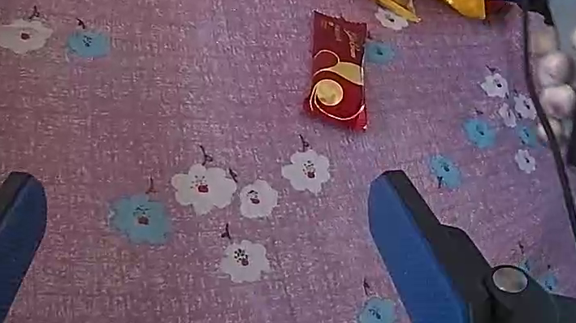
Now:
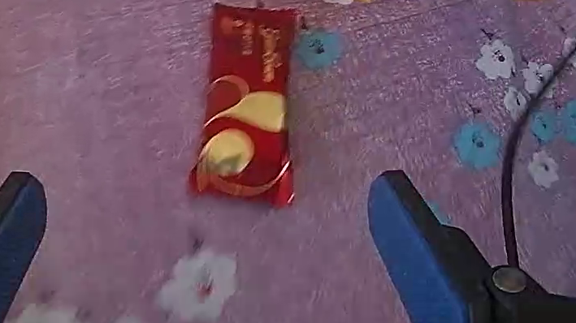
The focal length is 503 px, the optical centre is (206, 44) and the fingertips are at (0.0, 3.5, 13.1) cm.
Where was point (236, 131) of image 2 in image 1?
[333, 80]
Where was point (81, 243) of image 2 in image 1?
[231, 131]
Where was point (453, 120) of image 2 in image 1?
[464, 114]
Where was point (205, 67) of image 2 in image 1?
[309, 46]
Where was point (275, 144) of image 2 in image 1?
[356, 93]
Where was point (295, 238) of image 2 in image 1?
[366, 154]
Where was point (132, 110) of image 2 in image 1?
[264, 61]
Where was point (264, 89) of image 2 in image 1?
[350, 61]
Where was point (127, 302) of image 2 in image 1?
[261, 171]
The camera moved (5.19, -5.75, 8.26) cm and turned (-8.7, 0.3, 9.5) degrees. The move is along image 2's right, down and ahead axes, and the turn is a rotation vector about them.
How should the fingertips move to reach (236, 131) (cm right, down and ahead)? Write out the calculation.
In image 1: (333, 80)
Lens distortion: small
With the camera's turn undone = (333, 80) rotated by (8.7, -0.3, -9.5) degrees = (329, -18)
Disparity in y = -18 - 131 = -149 px
Pixels from centre = -18 - 44 = -62 px
Depth = (focal length × move down - pixels from centre × move ahead) / disparity = (503 × (-5.75) - (-62) × 8.26) / (-149) = (-2892.25 - (-512.12)) / (-149) = -2380.13 / (-149) = 16.0 cm
Right of the camera = (x - centre x) × depth / focal length = (236 - 206) × 16.0 / 503 = 1.0 cm
Down from the camera = (y - centre y) × depth / focal length = (131 - 44) × 16.0 / 503 = 2.8 cm
From the fingertips = (right, down, depth) - fingertips = (1.0, 2.8, 16.0) - (0.0, 3.5, 13.1) = (1.0, -0.7, 2.9) cm
Between the fingers? no
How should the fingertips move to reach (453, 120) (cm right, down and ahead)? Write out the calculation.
In image 1: (464, 114)
Lens distortion: significant, but it mostly cancels in the depth
With the camera's turn undone = (464, 114) rotated by (8.7, -0.3, -9.5) degrees = (462, -6)
Disparity in y = -6 - 120 = -126 px
Pixels from centre = -6 - 44 = -50 px
Depth = (focal length × move down - pixels from centre × move ahead) / disparity = (503 × (-5.75) - (-50) × 8.26) / (-126) = (-2892.25 - (-413)) / (-126) = -2479.25 / (-126) = 19.7 cm
Right of the camera ≈ 10.7 cm
Down from the camera ≈ 3.3 cm
From the fingertips = (right, down, depth) - fingertips = (10.7, 3.3, 19.7) - (0.0, 3.5, 13.1) = (10.7, -0.2, 6.6) cm
Between the fingers? no
